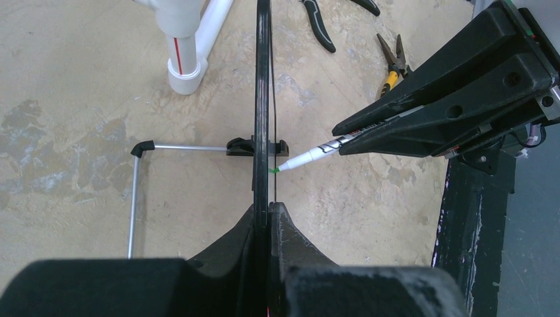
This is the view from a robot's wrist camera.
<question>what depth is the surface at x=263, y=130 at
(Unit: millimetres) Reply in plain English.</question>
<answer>It's 115 mm away.</answer>
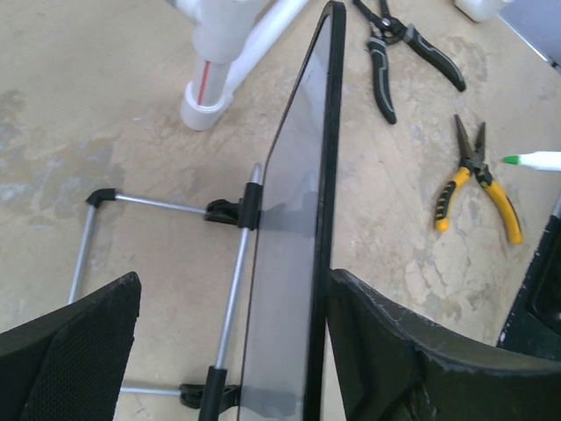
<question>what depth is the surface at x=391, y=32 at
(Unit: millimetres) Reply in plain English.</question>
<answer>It's 457 mm away.</answer>
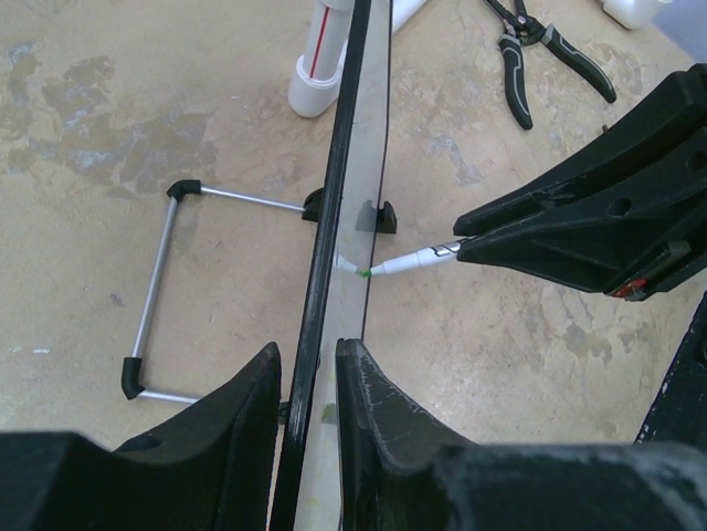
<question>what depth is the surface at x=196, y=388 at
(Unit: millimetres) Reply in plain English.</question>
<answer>It's 310 mm away.</answer>
